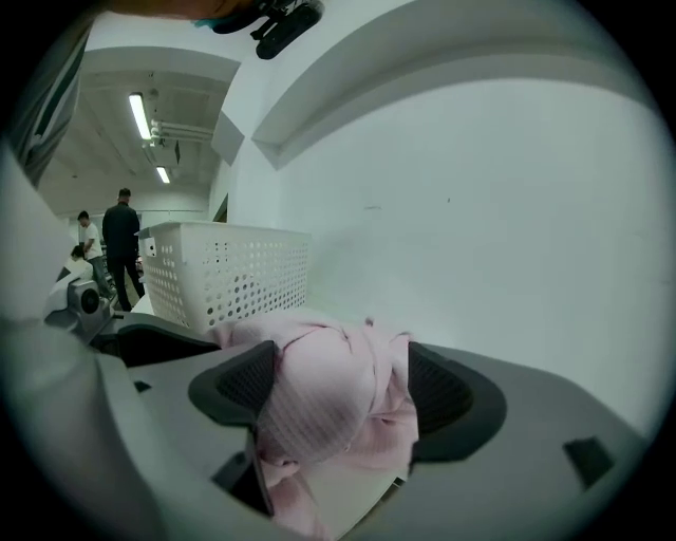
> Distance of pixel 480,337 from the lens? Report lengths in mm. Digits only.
225
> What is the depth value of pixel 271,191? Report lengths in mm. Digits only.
736
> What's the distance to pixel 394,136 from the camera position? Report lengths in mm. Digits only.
299
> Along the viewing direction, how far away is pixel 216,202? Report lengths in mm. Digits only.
2110
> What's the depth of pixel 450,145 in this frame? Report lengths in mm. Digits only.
223
